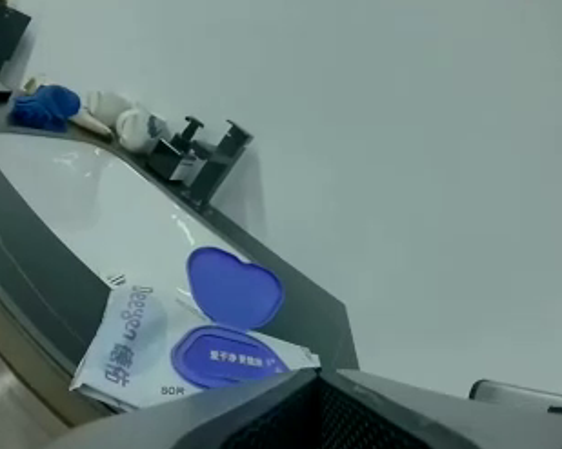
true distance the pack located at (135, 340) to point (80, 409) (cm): 6.2
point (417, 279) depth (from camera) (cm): 54.6
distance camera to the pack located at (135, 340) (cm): 16.4
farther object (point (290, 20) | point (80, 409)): point (290, 20)
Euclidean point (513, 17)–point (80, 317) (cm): 90.8
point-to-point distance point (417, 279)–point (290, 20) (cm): 62.9
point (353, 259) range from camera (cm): 56.5
